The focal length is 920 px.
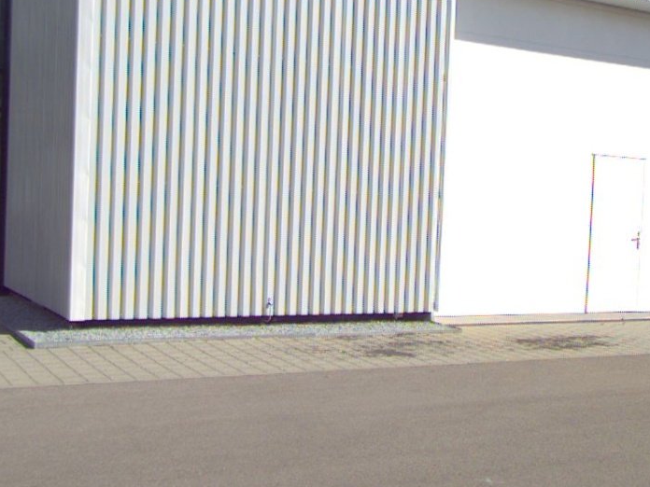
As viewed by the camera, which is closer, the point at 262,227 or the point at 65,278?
the point at 65,278

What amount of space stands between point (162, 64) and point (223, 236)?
1902 millimetres

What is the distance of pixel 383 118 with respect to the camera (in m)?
11.1

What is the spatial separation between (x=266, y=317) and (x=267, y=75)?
2.62m

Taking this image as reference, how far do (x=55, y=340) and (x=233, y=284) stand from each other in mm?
2260

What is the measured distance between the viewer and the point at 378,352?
897cm

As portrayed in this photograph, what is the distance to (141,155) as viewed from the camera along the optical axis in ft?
31.4

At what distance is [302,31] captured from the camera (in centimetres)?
1054

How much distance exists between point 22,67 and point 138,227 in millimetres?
3180

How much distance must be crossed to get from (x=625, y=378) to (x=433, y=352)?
1.79 m

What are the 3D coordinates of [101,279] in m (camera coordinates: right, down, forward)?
(-2.32, 0.36, 9.47)

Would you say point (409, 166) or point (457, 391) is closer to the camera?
point (457, 391)

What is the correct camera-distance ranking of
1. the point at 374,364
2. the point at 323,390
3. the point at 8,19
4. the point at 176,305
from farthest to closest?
the point at 8,19 → the point at 176,305 → the point at 374,364 → the point at 323,390

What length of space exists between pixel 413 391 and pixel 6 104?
7526mm

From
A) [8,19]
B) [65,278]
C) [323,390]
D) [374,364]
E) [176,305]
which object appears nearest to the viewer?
[323,390]

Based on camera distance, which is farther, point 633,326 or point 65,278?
point 633,326

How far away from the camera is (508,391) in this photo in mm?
7643

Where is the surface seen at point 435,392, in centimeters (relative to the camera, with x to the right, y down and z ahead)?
(89, 117, 754)

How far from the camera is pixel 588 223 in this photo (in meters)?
13.8

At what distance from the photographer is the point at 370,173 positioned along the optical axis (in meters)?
11.0

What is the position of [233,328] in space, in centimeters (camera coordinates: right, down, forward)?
(-97, 87, 966)

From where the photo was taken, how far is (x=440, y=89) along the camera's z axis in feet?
37.6

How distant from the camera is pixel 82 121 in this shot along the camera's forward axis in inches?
366
